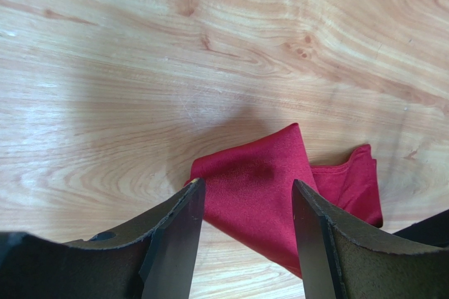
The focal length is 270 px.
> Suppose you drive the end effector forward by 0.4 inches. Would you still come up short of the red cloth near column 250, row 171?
Yep.
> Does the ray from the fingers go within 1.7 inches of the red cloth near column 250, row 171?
Yep.
